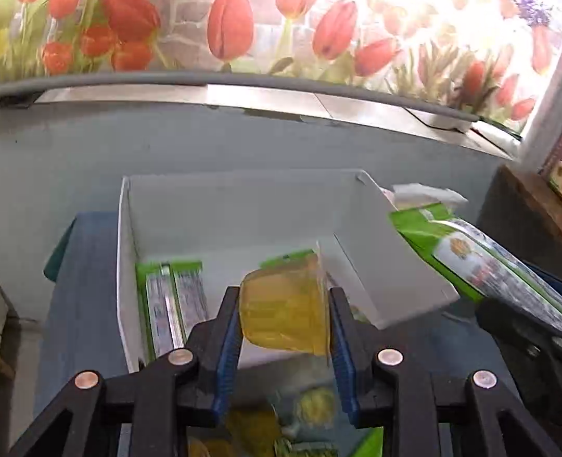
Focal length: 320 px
Query: Would you say the spot at pixel 538,328 sits under 60mm away from the camera? (Y/N)
Result: N
Query: What's the distance to the spot at pixel 224,12 from the camera position? Give it in millimeters. Number only.
Result: 324
Query: Under 600mm from the camera, the spot at pixel 411,48? (Y/N)
Result: Y
Query: Can you tell me whether the spot at pixel 171,411 or the spot at pixel 267,216 is closer to the camera?
Result: spot at pixel 171,411
Query: I need to know: is the spot at pixel 62,94 over 700mm from the camera? (Y/N)
Result: N
Query: Quick one: depth of the spot at pixel 333,417? Give it in millimeters. Number only.
Result: 278
